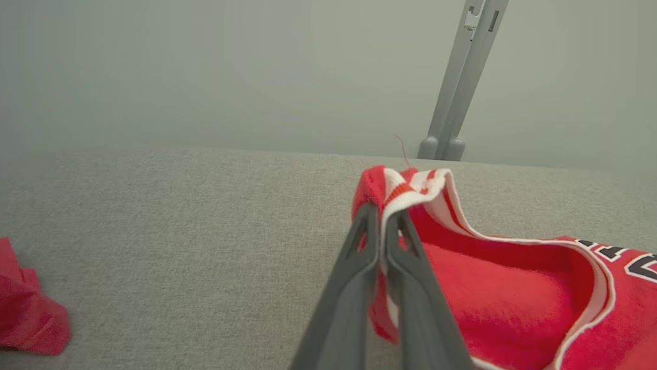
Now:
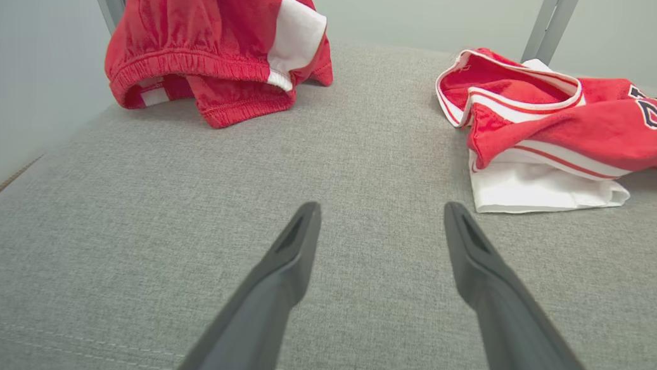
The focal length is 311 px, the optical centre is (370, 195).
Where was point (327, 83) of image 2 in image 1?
[52, 351]
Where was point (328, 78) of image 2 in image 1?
[52, 345]
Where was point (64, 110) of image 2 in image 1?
out of view
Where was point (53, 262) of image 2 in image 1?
out of view
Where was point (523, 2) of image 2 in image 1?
[426, 61]
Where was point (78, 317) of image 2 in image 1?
out of view
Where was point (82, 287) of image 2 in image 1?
out of view
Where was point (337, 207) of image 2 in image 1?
out of view
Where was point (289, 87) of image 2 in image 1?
out of view
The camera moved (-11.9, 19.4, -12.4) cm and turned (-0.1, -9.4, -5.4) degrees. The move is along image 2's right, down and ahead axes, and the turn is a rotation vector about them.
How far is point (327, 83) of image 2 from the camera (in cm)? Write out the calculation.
In image 1: (52, 351)
Lens distortion: too large to triangulate
Estimated depth ≈ 32.7 cm
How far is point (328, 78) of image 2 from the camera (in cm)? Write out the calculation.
In image 1: (52, 345)
Lens distortion: too large to triangulate
Estimated depth ≈ 32.7 cm
